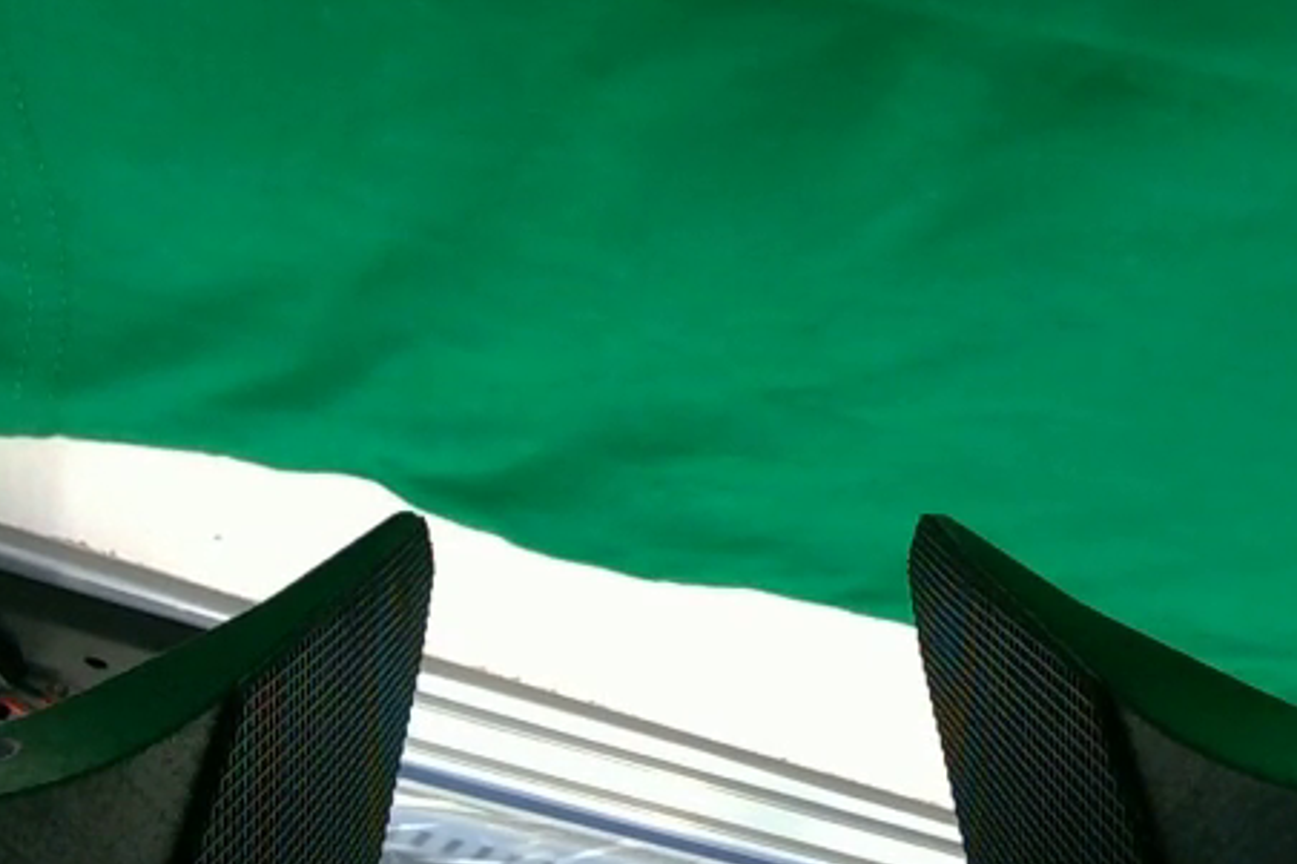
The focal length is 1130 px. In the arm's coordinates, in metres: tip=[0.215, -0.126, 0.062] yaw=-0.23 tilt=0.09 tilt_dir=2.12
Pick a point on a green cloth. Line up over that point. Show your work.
Green cloth: at (684, 142)
Spot straight below the gripper: (688, 277)
Error right in the image ≈ -0.001 m
Error up in the image ≈ 0.026 m
Image right, in the arm's axes = (cos(yaw), sin(yaw)) = (cos(-0.23), sin(-0.23)) = (0.974, -0.228)
Image up, in the arm's axes = (-sin(yaw), cos(yaw)) = (0.228, 0.974)
Move = error right × image right + error up × image up = -0.001 × (0.974, -0.228) + 0.026 × (0.228, 0.974) = (0.005, 0.026) m
Target = tip + move = (0.215, -0.126) + (0.005, 0.026) = (0.220, -0.100) m
Length of the move = √(0.005² + 0.026²) = 0.026 m
Lined up to begin with (within 0.02 m)? 0.026 ≥ 0.02, so no
